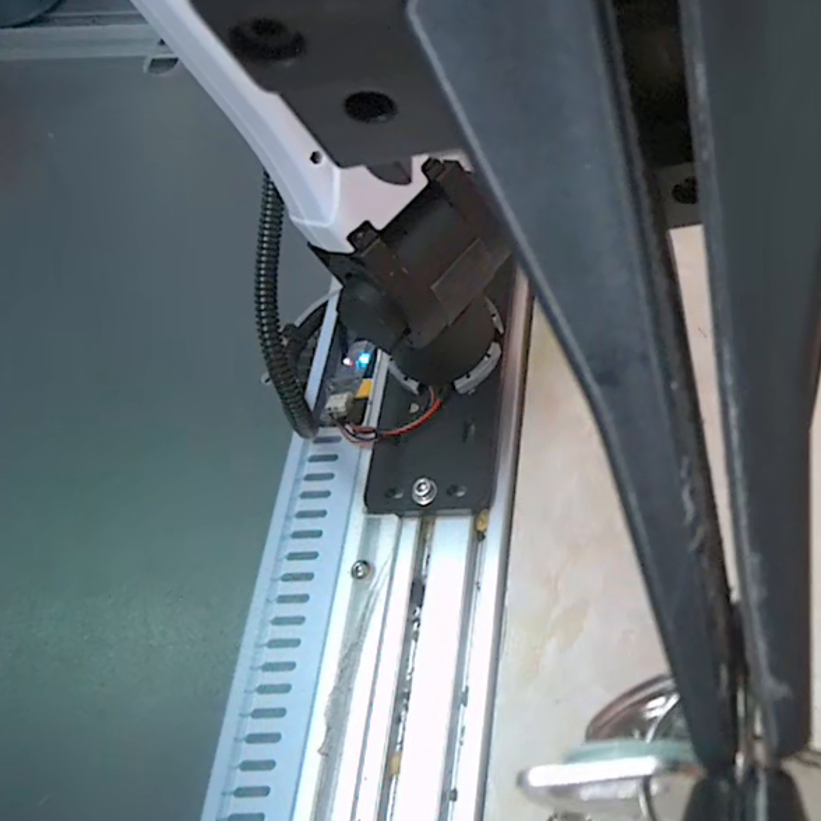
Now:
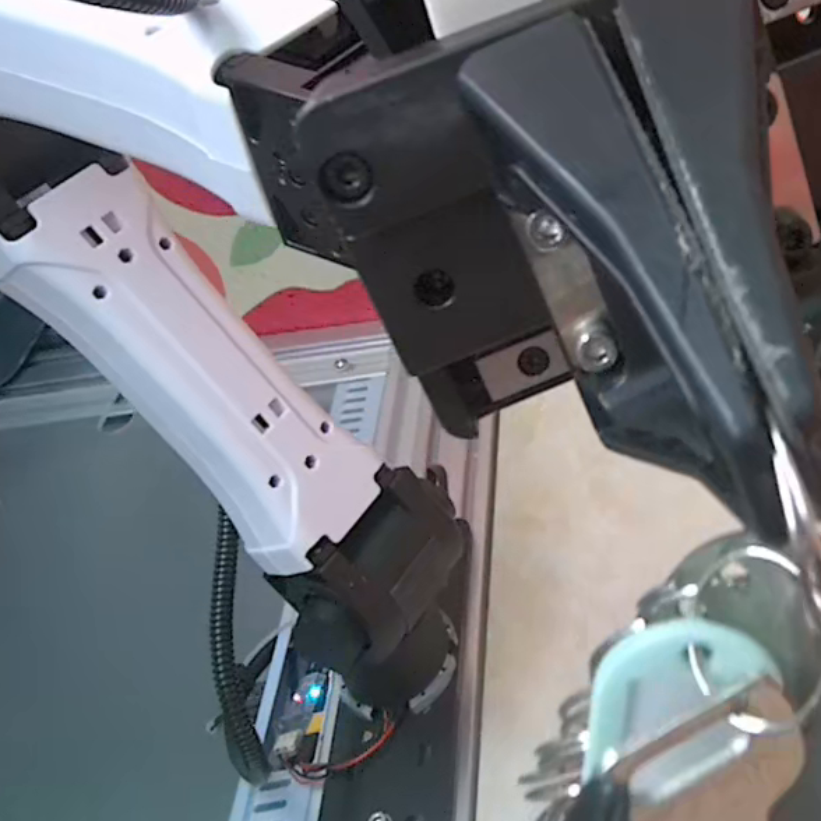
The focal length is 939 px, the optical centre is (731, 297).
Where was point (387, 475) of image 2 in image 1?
[435, 167]
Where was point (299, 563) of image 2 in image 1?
[341, 243]
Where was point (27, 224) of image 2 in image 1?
out of view
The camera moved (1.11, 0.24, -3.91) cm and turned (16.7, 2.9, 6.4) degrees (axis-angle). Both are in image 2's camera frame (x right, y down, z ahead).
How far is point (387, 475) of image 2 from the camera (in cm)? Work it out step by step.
Same point in image 1: (435, 167)
Lens distortion: small, but non-square pixels can throw off triangulation
Depth ≈ 49.6 cm
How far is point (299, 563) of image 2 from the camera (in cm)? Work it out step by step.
Same point in image 1: (341, 243)
Lens distortion: small, but non-square pixels can throw off triangulation
Depth ≈ 45.4 cm
